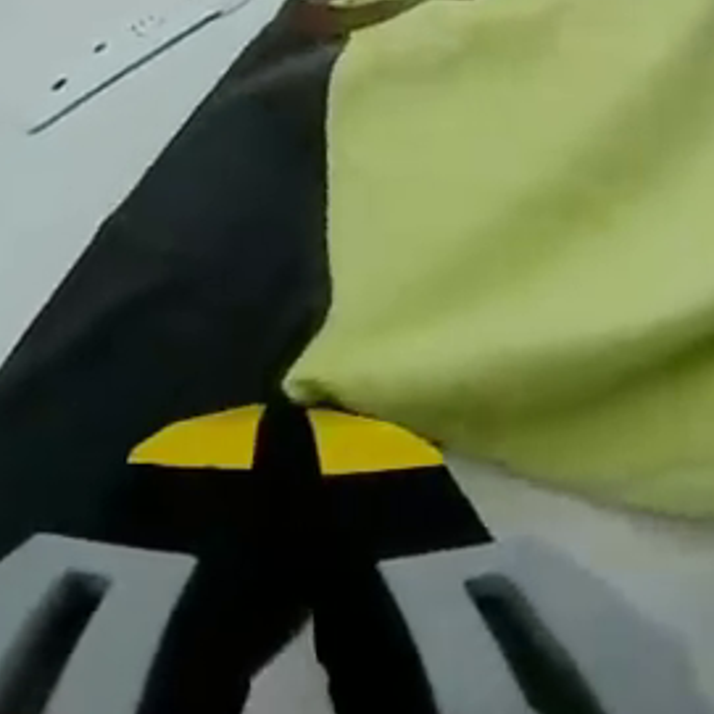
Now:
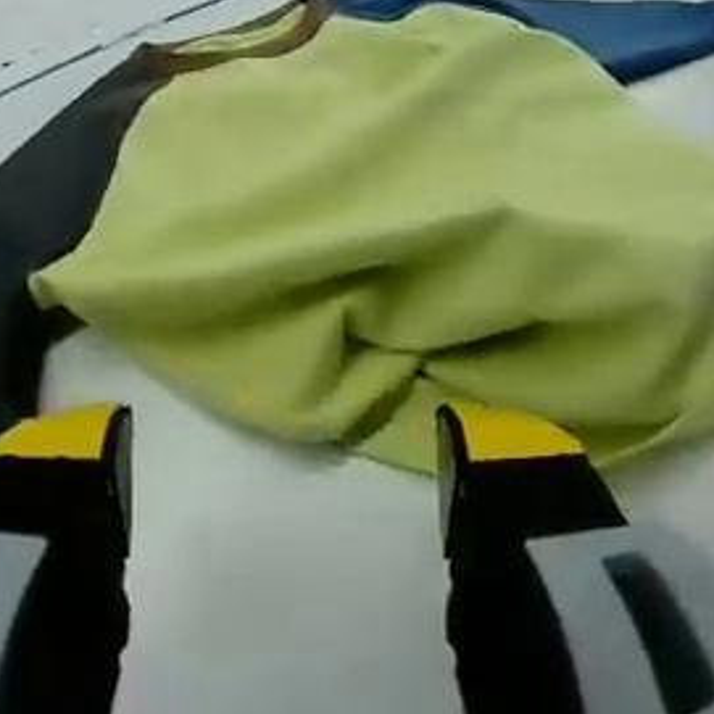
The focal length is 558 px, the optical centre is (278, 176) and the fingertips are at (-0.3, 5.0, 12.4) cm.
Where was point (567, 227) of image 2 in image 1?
out of view
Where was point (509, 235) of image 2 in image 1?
out of view
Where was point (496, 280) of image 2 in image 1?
out of view
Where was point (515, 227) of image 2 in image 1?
out of view
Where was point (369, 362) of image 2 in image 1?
out of view
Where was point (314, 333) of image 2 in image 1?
out of view
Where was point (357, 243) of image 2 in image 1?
out of view
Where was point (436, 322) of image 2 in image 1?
out of view
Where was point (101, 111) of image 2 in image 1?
[262, 91]
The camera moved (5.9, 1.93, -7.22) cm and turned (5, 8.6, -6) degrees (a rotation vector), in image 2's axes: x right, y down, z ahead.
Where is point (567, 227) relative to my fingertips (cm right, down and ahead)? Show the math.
Match in image 1: out of view, so can't triangulate
Depth ≈ 13.1 cm
Right of the camera ≈ 7.5 cm
Down from the camera ≈ 1.3 cm
From the fingertips = (right, down, depth) - fingertips = (7.5, 1.3, 13.1) - (-0.3, 5.0, 12.4) = (7.8, -3.7, 0.7) cm
Is that point where the fingertips would close? no
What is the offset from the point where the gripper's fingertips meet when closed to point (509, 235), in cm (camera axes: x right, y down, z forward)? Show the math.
Match in image 1: out of view, so can't triangulate
Depth ≈ 14.0 cm
Right of the camera ≈ 6.2 cm
Down from the camera ≈ 1.6 cm
From the fingertips = (right, down, depth) - fingertips = (6.2, 1.6, 14.0) - (-0.3, 5.0, 12.4) = (6.5, -3.4, 1.6) cm
Is that point where the fingertips would close? no
